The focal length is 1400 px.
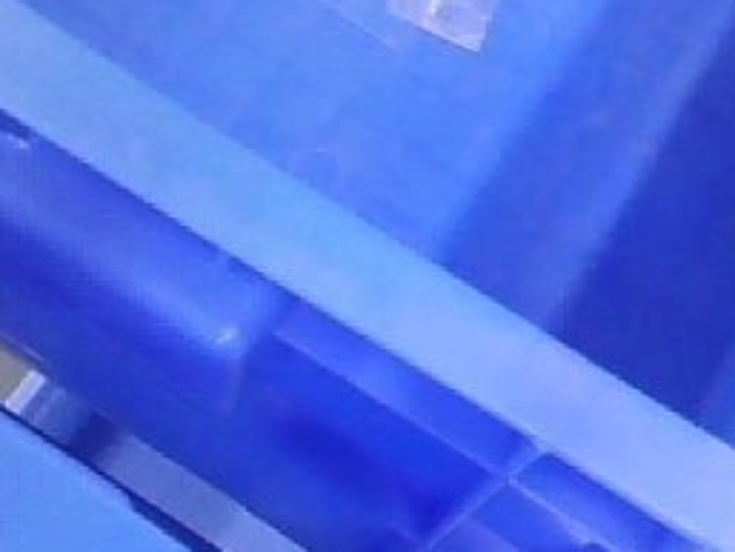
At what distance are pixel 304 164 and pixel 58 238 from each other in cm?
17.8

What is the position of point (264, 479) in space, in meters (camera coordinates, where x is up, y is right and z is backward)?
(-0.041, -0.021, -0.282)

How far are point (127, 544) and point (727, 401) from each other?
217 mm

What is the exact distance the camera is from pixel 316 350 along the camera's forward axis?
201 mm

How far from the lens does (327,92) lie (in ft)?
1.267

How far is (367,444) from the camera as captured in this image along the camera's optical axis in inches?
9.07

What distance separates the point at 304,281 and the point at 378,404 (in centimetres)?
3.4

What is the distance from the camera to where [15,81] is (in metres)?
0.189

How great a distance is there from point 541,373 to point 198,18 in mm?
230

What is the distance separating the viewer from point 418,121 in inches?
15.25

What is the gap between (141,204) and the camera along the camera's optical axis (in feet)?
0.645

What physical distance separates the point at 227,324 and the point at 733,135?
24.6 centimetres

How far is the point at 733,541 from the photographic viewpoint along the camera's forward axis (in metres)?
0.182

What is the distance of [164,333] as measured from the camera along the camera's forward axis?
20.2 cm

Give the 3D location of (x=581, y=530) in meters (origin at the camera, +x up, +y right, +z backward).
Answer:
(-0.038, 0.032, -0.211)

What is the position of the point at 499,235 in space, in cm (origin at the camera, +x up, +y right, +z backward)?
(1.1, 3.5, -37.7)

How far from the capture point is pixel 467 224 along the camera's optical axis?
1.235 ft
